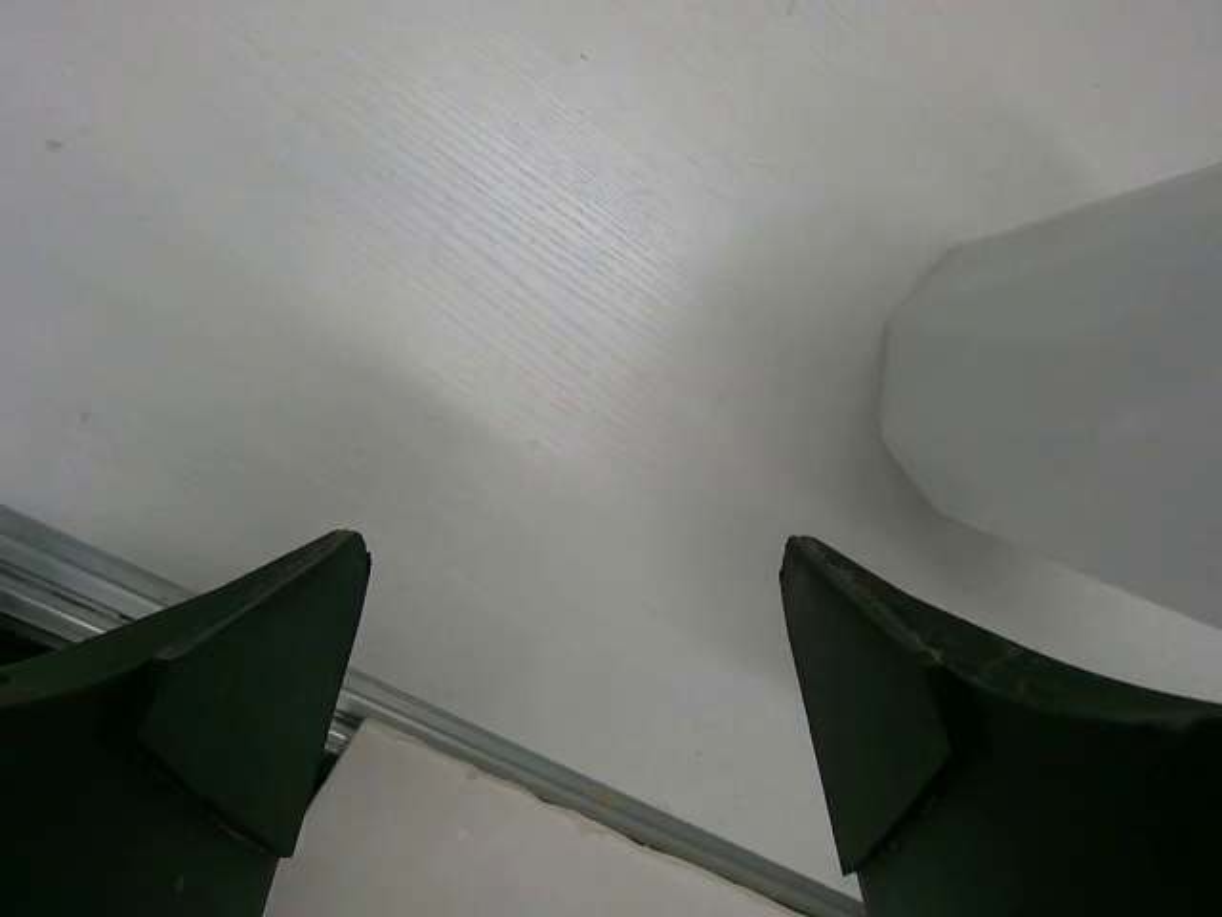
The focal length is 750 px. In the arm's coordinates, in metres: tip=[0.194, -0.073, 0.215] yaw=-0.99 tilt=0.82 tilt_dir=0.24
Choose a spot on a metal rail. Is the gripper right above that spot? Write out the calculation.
Metal rail: at (69, 591)
Where the gripper would land: (438, 448)
Error right in the image ≈ -0.154 m
Error up in the image ≈ -0.056 m
Image right, in the arm's axes = (cos(yaw), sin(yaw)) = (cos(-0.99), sin(-0.99)) = (0.549, -0.836)
Image up, in the arm's axes = (-sin(yaw), cos(yaw)) = (0.836, 0.549)
Move = error right · image right + error up · image up = -0.154 · (0.549, -0.836) + (-0.056) · (0.836, 0.549) = (-0.131, 0.098) m
Target = tip + move = (0.194, -0.073) + (-0.131, 0.098) = (0.063, 0.025) m
Length of the move = √((-0.131)² + 0.098²) = 0.164 m
Lined up (within 0.02 m)? 0.164 ≥ 0.02, so no
